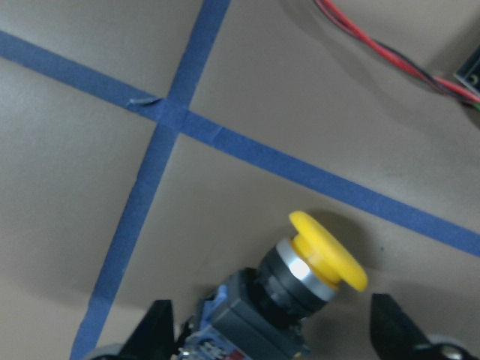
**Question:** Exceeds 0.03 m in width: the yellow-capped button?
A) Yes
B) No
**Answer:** B

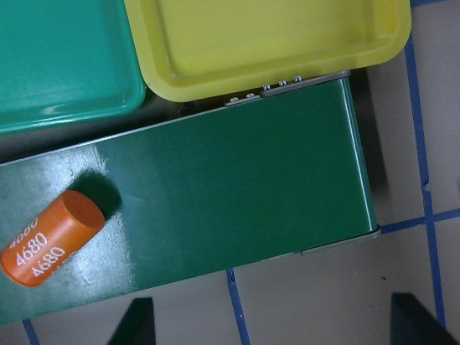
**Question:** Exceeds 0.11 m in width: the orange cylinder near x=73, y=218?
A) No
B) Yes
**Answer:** A

